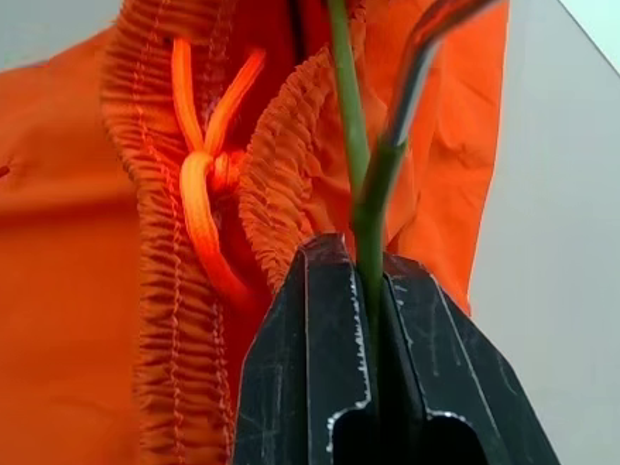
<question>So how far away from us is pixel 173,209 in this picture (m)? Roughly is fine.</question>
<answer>0.11 m</answer>
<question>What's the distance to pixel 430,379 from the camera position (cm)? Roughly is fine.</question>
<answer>6 cm</answer>
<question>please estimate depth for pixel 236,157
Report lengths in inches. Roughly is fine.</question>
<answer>5 in</answer>
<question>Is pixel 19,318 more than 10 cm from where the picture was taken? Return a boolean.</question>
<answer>true</answer>
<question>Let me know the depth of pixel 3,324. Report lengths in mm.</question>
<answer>188 mm</answer>
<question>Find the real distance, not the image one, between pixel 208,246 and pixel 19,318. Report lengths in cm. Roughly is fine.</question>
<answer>12 cm</answer>
